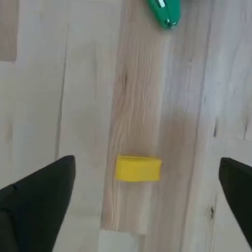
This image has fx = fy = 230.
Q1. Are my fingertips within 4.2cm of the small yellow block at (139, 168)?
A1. No.

